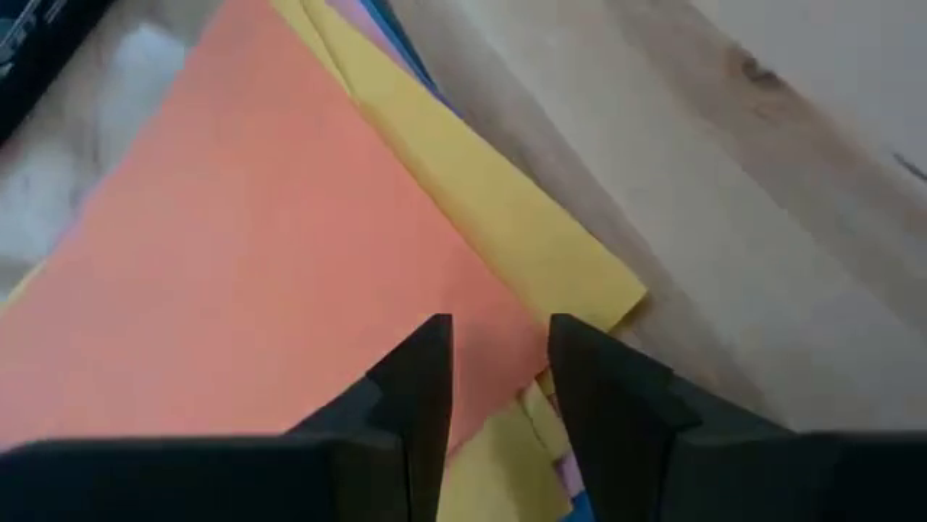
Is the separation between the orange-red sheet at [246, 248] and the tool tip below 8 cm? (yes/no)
no
